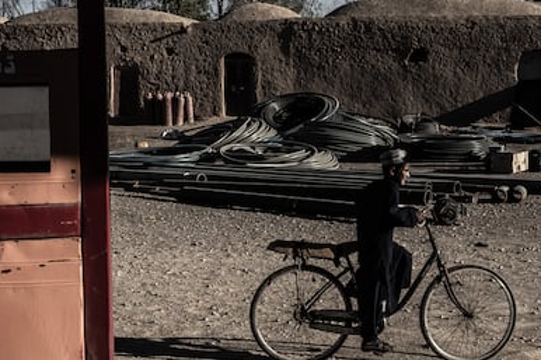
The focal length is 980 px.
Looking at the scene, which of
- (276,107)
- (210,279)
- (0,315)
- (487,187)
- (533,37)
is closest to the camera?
(0,315)

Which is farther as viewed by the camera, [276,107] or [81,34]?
[276,107]

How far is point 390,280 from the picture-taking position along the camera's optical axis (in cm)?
647

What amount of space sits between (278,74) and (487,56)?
18.1 feet

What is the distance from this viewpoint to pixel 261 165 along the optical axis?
1681 centimetres

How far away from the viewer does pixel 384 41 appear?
26.8 metres

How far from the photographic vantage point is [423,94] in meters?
26.8

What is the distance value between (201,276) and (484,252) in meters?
3.18

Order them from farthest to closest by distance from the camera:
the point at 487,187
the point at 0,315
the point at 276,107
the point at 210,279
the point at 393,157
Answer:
the point at 276,107
the point at 487,187
the point at 210,279
the point at 393,157
the point at 0,315

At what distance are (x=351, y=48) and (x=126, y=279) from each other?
18.8m

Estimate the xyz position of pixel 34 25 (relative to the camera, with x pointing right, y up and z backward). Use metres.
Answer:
(-6.59, 4.31, -27.27)

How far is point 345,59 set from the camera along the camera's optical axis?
1064 inches

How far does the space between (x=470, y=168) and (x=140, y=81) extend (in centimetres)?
1222

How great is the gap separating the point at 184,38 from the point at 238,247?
57.2ft

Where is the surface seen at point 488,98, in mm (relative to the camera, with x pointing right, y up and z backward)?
(5719, 2118, -26645)

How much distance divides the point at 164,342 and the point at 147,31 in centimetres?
2142

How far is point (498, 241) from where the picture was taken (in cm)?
1118

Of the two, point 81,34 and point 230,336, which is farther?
point 230,336

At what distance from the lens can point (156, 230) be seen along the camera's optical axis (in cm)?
1197

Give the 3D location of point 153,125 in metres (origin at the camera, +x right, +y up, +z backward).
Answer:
(-3.17, 1.48, -26.47)

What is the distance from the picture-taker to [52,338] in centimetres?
285

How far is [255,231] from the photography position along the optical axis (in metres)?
11.9
